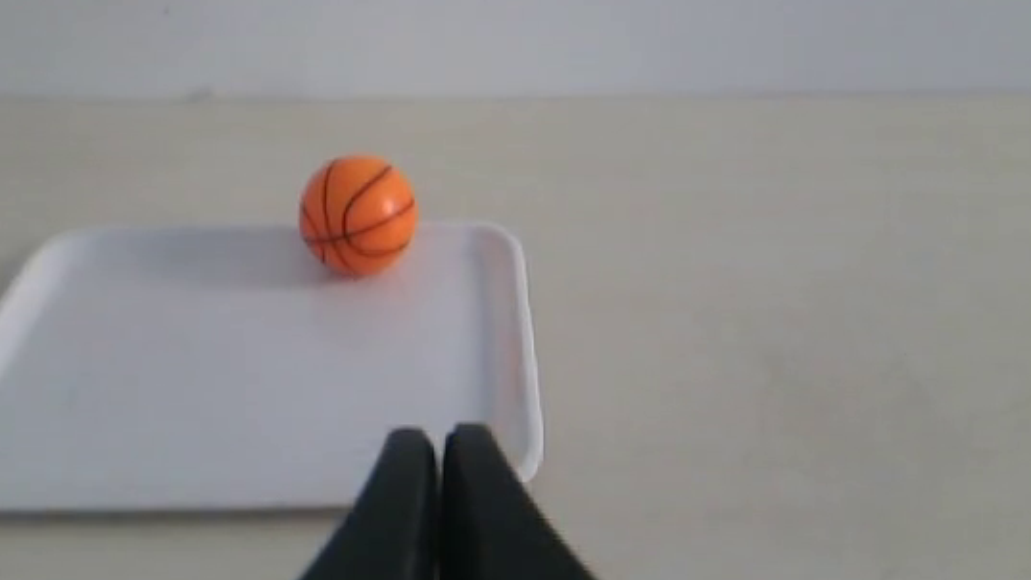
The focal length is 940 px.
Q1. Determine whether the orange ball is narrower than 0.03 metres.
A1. No

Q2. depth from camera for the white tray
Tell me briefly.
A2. Around 0.431 metres.

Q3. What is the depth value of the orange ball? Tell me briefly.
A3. That's 0.455 metres.

